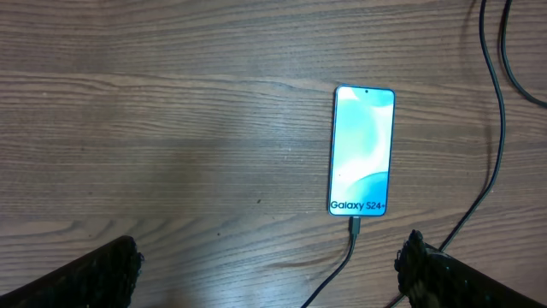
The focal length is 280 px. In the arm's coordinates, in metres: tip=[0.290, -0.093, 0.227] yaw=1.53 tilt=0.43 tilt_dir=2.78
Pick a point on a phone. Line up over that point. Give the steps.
Phone: at (363, 103)
Spot straight below the gripper: (244, 173)
Gap right in the picture ~ 0.143 m
Gap up in the picture ~ 0.085 m
Picture right, in the arm's axes = (cos(yaw), sin(yaw)) = (cos(1.53), sin(1.53)) = (0.041, 0.999)
Picture up, in the arm's axes = (-sin(yaw), cos(yaw)) = (-0.999, 0.041)
Move = gap right * picture right + gap up * picture up = 0.143 * (0.041, 0.999) + 0.085 * (-0.999, 0.041) = (-0.079, 0.146) m
Goal = tip + move = (0.290, -0.093) + (-0.079, 0.146) = (0.211, 0.053) m
Distance to move = sqrt((-0.079)**2 + 0.146**2) = 0.166 m
Lined up before the move (within 0.02 m)? 0.166 >= 0.02, so no
